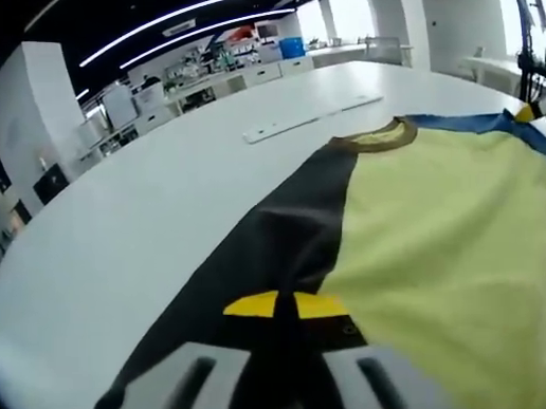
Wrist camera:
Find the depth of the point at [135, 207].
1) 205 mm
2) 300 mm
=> 2
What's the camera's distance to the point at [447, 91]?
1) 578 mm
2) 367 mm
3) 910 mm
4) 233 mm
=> 2
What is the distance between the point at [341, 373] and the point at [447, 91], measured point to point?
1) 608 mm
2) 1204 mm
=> 1
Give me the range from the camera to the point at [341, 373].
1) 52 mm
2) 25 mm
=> 1
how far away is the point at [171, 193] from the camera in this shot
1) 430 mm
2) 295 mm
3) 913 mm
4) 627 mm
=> 2
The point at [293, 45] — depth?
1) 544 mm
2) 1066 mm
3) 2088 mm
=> 3
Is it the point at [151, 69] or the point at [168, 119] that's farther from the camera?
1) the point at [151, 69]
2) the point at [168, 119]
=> 1
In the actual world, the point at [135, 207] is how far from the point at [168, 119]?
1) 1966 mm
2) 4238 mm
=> 1
